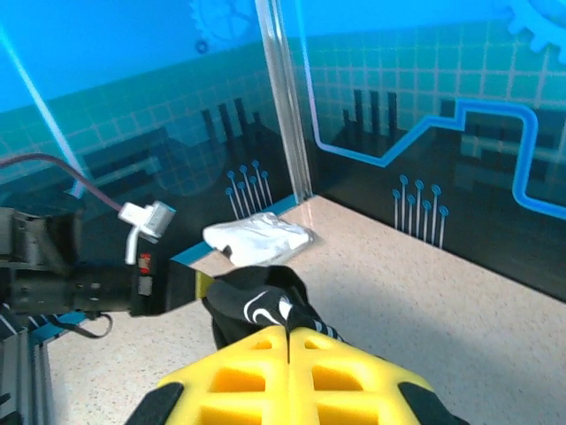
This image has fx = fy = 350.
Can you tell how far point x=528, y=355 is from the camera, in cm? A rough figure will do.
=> 47 cm
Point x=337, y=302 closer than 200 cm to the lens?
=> Yes
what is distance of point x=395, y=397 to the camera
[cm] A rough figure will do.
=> 6 cm
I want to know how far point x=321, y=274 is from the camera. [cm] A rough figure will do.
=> 69 cm
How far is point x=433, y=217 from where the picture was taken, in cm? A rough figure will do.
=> 67 cm
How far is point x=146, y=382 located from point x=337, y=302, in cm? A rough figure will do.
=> 34 cm
